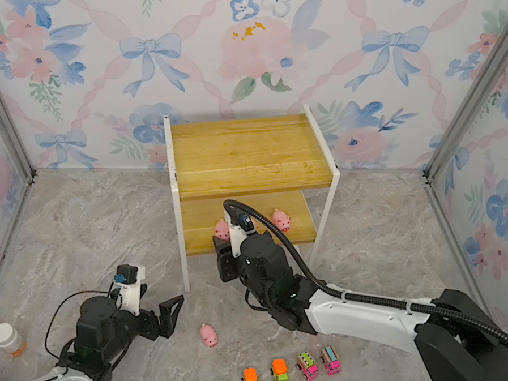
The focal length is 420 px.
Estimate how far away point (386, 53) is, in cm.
97.9
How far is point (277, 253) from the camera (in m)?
0.66
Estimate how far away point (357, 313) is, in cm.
57.1
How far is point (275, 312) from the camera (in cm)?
67.1
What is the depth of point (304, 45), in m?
0.97
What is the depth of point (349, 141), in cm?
118.9
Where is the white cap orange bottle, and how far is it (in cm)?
(4, 335), 83.6 cm
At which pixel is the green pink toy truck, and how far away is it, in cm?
(308, 366), 84.8 cm
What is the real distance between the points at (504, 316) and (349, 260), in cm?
35.9
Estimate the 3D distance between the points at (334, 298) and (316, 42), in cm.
62.3
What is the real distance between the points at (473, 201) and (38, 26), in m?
1.13
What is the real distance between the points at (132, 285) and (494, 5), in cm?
94.0
